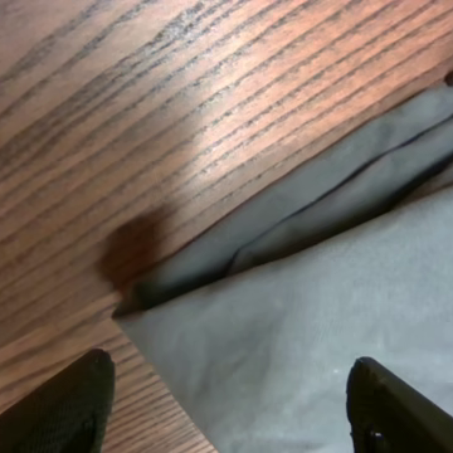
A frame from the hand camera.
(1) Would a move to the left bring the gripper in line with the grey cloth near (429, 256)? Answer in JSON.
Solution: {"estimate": false}
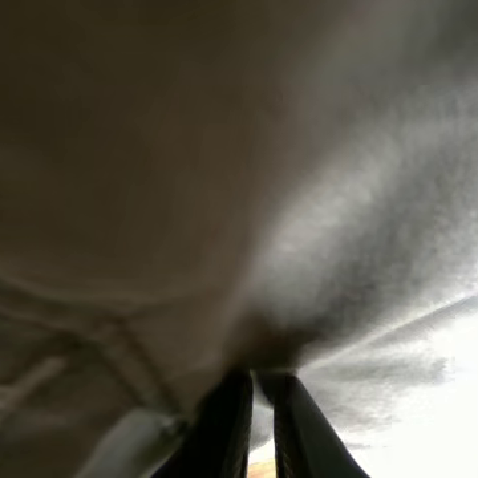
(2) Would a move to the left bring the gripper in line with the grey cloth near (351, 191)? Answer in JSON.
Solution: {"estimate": false}
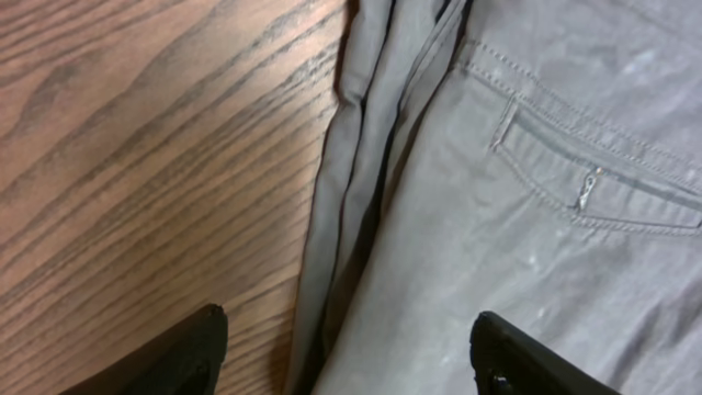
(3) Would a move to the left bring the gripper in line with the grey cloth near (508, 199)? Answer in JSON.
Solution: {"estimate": false}
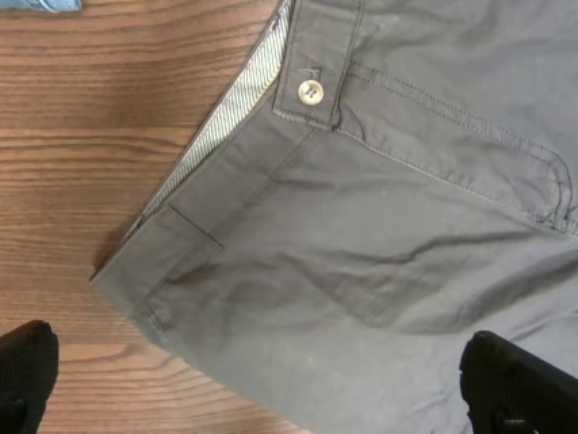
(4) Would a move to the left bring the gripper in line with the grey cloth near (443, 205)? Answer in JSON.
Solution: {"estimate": false}
